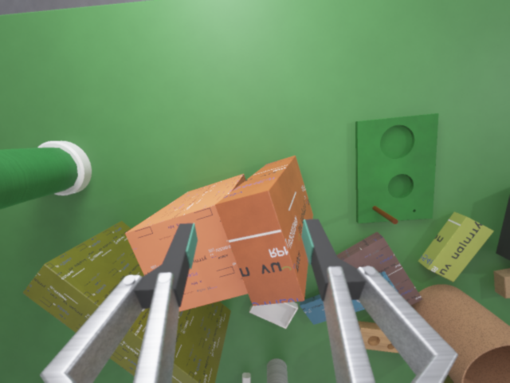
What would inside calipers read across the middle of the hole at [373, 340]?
Around 0.8 inches.

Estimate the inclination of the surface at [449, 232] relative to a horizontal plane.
Around 89 degrees.

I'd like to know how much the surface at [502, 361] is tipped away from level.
Around 89 degrees.

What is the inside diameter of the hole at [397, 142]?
Around 2.0 inches.

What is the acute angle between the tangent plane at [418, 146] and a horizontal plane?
Around 1 degree.

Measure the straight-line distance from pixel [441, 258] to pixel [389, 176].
Around 6.1 inches.

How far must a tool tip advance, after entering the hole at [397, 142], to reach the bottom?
Around 0.3 inches.

